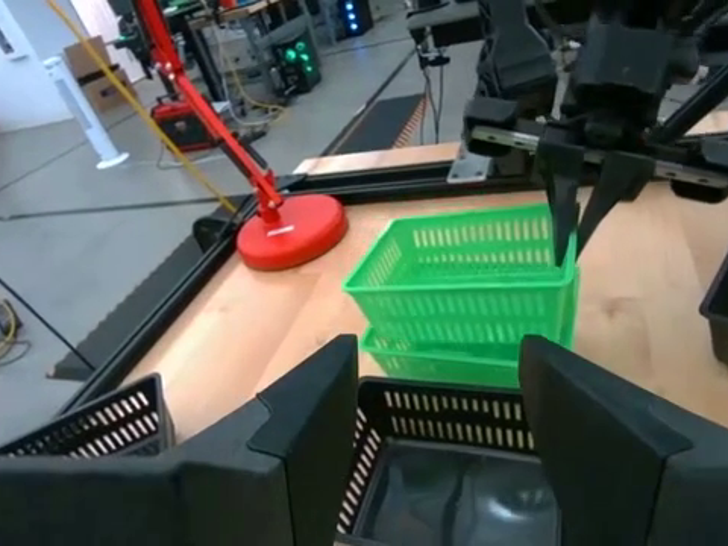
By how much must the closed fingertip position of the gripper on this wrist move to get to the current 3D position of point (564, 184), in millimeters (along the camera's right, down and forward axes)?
(117, -79, 210)

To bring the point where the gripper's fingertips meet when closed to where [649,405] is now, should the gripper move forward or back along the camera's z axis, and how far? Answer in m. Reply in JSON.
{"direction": "back", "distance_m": 0.040}

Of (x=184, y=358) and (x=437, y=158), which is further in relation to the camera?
(x=437, y=158)

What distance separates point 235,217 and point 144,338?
22.1cm

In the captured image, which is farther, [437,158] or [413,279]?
[437,158]

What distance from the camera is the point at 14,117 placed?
5.973 m

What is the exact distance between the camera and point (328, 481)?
0.080m

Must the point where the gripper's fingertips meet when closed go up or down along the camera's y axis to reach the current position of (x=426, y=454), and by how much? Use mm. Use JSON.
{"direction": "down", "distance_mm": 111}

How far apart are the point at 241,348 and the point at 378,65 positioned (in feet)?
16.792

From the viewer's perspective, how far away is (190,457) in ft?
0.196

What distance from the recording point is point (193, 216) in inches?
126.40

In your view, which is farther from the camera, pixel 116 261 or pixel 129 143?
pixel 129 143

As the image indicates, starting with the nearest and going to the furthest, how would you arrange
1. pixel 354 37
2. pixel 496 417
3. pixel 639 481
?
pixel 639 481
pixel 496 417
pixel 354 37

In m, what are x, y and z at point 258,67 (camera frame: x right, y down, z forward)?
(-1.044, -2.052, 4.977)

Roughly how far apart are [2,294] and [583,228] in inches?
140.52

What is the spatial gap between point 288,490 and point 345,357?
0.035m

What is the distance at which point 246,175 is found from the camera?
0.636 m

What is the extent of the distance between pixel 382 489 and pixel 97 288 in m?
2.829

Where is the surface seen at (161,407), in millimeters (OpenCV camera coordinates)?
(-159, 106, 396)

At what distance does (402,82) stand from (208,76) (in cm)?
192.4

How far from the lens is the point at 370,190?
0.694 m

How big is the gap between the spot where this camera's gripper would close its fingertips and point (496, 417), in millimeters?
237

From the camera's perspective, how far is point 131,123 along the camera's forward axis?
5610 mm

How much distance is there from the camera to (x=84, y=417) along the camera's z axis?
420mm

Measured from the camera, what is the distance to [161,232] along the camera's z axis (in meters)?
3.155

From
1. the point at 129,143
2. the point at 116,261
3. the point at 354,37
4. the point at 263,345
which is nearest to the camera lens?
the point at 263,345

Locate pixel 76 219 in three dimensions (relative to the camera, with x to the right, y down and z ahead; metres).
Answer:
(-2.150, -0.404, 3.803)
